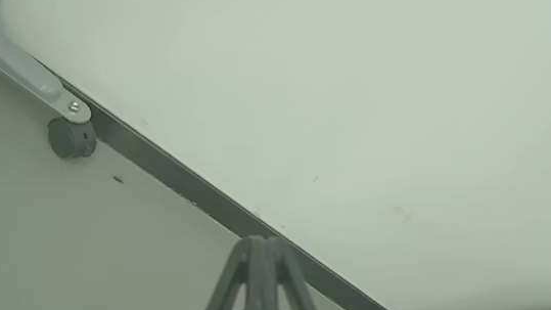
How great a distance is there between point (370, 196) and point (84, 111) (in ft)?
1.37

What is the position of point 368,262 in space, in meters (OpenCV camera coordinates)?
(0.150, 0.170, 0.779)

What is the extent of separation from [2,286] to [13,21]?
14.63 inches

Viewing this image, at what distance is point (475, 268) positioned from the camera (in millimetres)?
743

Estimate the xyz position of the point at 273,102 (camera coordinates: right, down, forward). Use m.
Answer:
(-0.001, -0.067, 0.677)

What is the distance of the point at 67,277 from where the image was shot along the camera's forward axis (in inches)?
22.53

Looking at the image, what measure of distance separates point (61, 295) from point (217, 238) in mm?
269

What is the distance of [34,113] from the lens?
716mm

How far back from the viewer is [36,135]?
0.69 meters

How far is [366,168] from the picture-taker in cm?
69.8

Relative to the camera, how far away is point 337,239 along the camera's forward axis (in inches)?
30.29

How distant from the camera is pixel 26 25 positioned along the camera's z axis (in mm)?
691

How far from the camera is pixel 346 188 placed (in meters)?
0.72

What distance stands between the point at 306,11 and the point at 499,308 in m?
0.54

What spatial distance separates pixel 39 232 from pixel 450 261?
58.0 cm

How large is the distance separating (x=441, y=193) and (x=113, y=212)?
1.492ft

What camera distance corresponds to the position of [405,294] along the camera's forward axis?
0.80 m

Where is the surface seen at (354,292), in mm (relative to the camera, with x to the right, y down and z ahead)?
(134, 228, 811)
